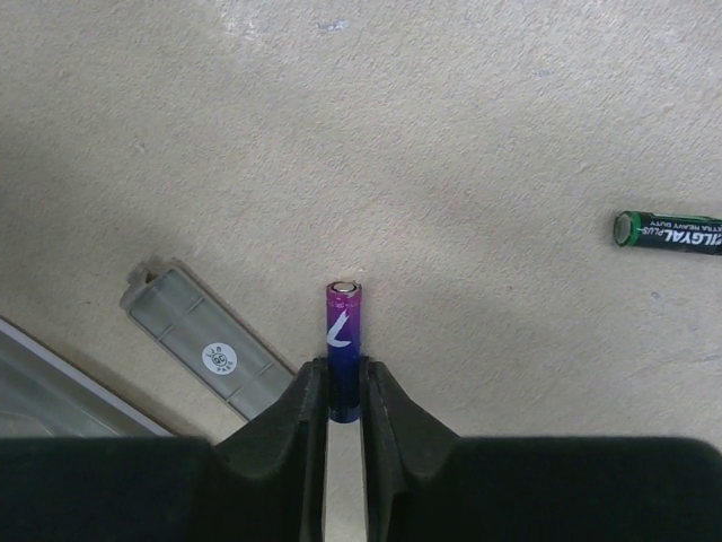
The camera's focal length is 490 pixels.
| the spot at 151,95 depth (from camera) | 13 cm |
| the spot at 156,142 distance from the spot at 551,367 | 13 cm |
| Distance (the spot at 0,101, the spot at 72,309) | 6 cm |
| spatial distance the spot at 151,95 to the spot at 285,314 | 7 cm |
